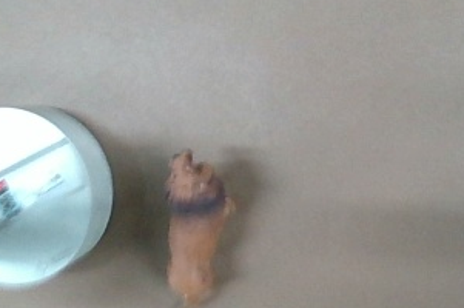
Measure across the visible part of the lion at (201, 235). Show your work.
Real size ≈ 3.3 cm
Opposite edges: (168, 235), (222, 235)
Size in the image = 222 − 168 = 54 px
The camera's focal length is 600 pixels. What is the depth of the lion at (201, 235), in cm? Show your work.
Distance = focal length × real size ÷ size in the image = 600 × 3.3 ÷ 54 = 36.7 cm
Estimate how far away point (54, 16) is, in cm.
40.0
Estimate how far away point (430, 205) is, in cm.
37.6
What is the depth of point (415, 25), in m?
0.36
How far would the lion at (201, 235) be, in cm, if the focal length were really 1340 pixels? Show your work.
Distance = focal length × real size ÷ size in the image = 1340 × 3.3 ÷ 54 = 81.9 cm
